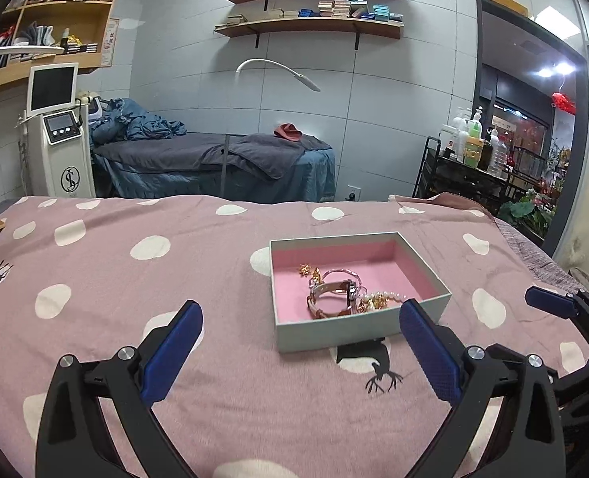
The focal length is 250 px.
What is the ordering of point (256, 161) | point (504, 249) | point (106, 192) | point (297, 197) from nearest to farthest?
point (504, 249) → point (256, 161) → point (297, 197) → point (106, 192)

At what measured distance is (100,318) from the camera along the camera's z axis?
0.212m

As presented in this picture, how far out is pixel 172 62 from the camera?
157.7cm

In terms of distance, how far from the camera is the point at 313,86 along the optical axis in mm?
1017

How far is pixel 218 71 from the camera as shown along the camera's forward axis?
1474 millimetres

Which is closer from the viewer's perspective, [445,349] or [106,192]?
[445,349]

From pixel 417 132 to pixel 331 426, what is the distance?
1.449 meters

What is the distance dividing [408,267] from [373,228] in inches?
5.65

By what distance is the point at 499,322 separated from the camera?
0.763 feet

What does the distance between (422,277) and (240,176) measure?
30.61 inches

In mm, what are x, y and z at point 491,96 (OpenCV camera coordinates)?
(1332, -956, 1042)

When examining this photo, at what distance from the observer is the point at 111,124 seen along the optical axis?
123.4cm

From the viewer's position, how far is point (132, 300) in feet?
0.827

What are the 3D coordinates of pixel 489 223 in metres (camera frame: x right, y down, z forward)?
(0.492, -0.035, 0.479)

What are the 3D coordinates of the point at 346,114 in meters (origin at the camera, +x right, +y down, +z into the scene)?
(0.310, -0.740, 1.312)

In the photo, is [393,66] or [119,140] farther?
[119,140]

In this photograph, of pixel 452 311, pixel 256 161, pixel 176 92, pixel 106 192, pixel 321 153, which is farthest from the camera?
pixel 176 92

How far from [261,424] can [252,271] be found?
219mm

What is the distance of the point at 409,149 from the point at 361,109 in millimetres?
368

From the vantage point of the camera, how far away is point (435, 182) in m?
0.859

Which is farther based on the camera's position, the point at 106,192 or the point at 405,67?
the point at 106,192

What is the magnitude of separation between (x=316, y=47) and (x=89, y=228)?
1.521 meters

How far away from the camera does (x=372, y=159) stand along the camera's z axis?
4.499ft
